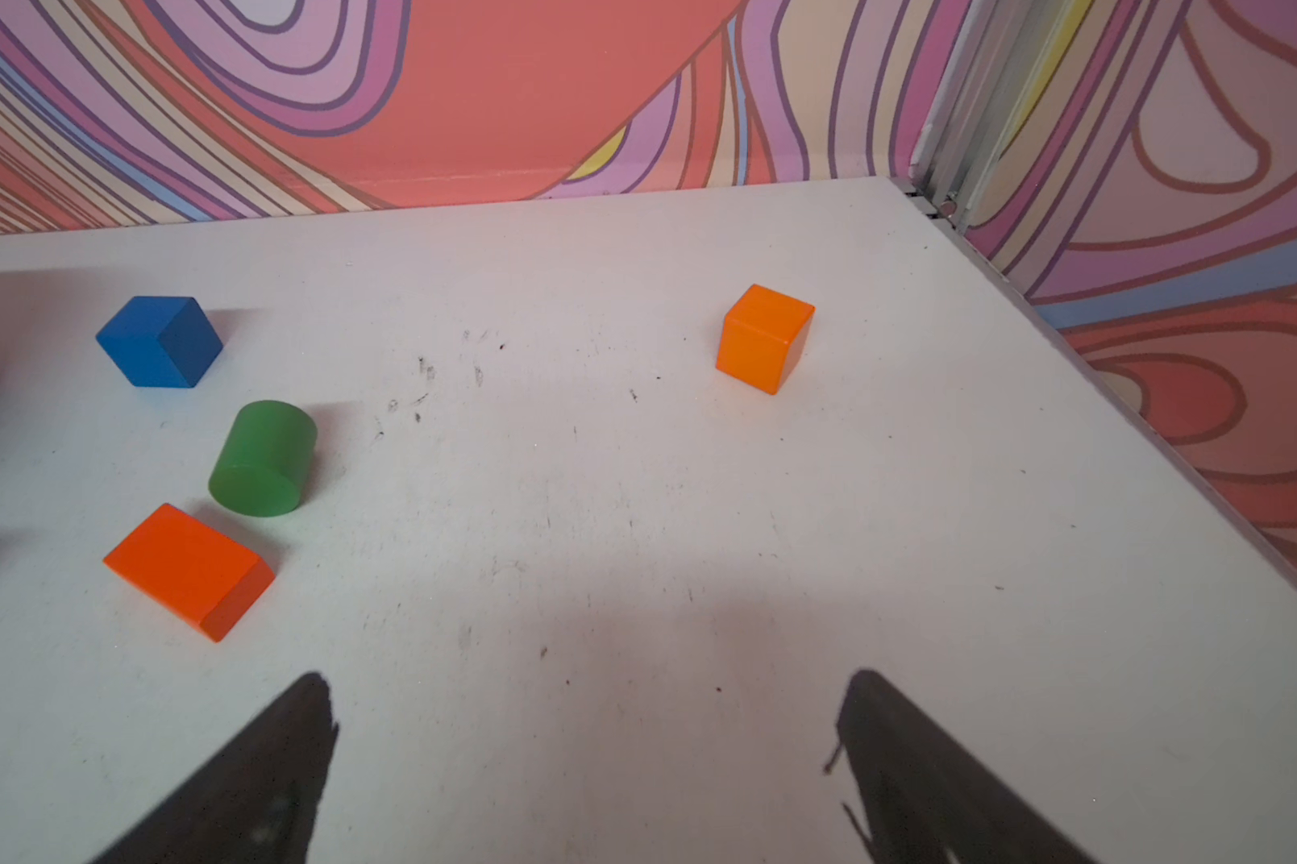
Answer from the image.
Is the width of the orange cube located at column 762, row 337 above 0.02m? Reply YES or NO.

YES

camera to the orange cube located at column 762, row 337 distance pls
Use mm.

232

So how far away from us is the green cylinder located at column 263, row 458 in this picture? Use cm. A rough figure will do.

20

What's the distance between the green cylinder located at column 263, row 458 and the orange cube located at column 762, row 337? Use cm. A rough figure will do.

20

